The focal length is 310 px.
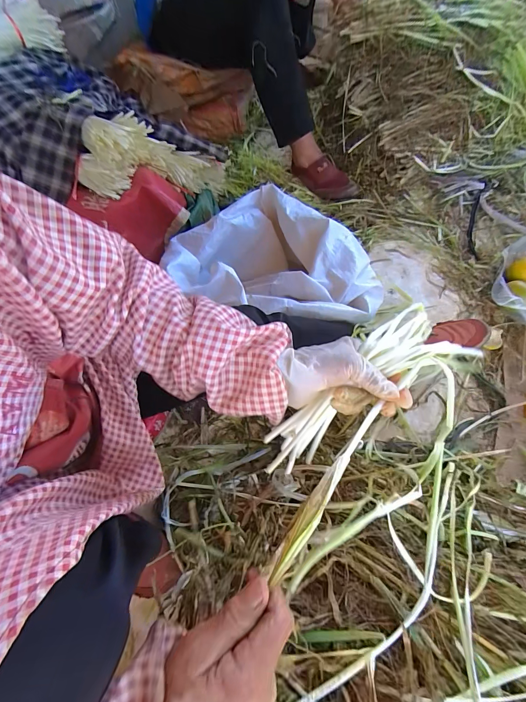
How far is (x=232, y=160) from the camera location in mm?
1009

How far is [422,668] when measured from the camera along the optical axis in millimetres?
328

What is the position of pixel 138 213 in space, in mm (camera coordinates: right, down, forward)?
(-269, -297, 679)

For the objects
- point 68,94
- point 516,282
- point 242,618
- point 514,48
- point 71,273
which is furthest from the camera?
point 514,48

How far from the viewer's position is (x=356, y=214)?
2.881ft

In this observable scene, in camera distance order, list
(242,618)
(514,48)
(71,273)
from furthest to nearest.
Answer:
(514,48)
(71,273)
(242,618)

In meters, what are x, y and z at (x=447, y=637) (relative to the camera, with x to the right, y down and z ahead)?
(0.202, 0.313, 0.343)

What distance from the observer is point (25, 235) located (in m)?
0.21

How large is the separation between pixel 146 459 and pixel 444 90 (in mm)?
1164

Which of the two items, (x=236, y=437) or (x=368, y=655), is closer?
(x=368, y=655)

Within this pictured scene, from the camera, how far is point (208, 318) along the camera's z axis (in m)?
0.30

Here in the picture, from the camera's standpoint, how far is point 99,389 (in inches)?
15.66

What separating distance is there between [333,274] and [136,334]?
0.44m

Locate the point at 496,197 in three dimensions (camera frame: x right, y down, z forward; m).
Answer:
(0.671, -0.439, 0.900)

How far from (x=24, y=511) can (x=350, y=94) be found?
1173 mm

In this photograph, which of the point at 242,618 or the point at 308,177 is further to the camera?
the point at 308,177

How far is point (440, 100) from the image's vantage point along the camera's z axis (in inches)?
33.33

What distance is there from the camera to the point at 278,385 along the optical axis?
0.909ft

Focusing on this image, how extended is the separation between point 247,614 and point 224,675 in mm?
32

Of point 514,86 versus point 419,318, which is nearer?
point 419,318

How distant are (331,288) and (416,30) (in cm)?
77.4

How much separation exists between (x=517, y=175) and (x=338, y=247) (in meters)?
0.73

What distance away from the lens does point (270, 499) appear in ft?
1.47
